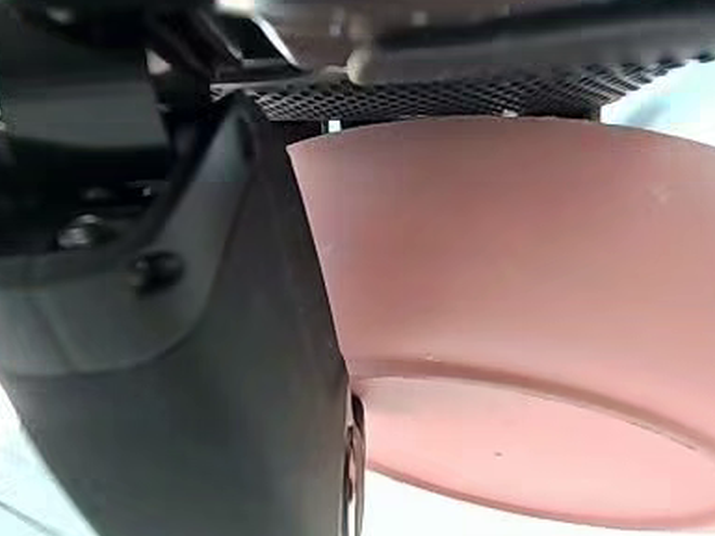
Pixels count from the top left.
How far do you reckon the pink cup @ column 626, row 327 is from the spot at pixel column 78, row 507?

7.1 cm.

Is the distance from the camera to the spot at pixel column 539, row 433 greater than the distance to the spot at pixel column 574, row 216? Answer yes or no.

Yes.

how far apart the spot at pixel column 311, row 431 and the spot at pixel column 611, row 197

5.3 cm.

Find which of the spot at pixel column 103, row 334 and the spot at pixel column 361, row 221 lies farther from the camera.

The spot at pixel column 361, row 221.

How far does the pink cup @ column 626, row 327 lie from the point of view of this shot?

7.6 cm.

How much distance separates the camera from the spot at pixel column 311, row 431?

7.0 cm.

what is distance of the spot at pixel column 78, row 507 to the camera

6.3 cm.

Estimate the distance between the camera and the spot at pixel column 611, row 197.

7.9 cm.

